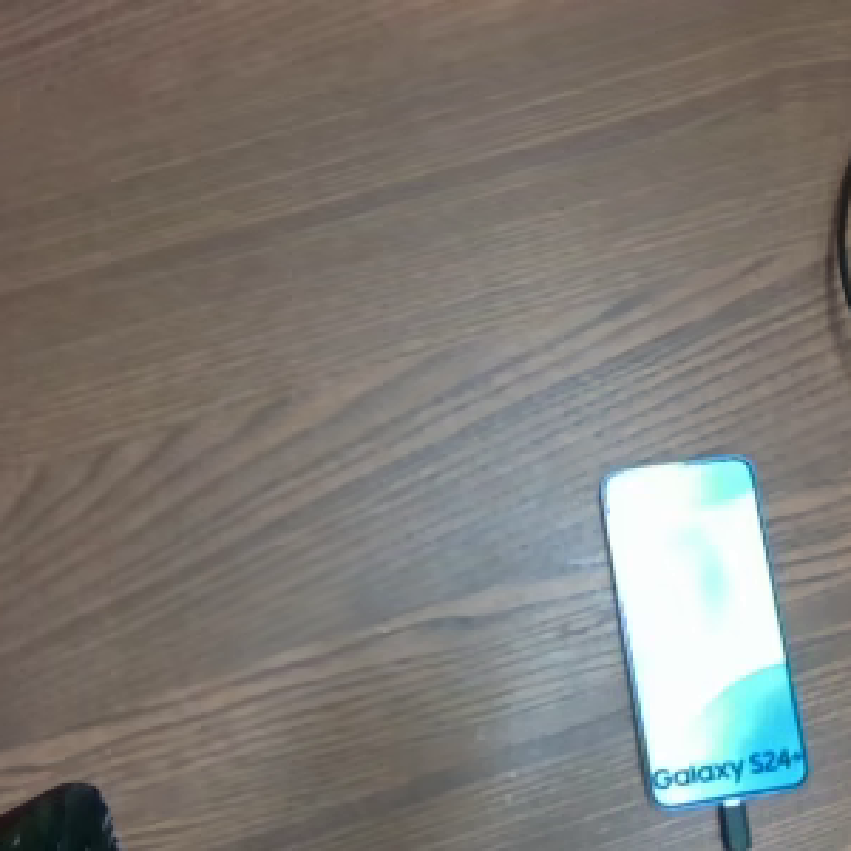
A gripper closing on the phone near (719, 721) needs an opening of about 73 mm.
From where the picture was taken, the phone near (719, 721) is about 427 mm away.
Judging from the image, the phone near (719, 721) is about 157 mm long.
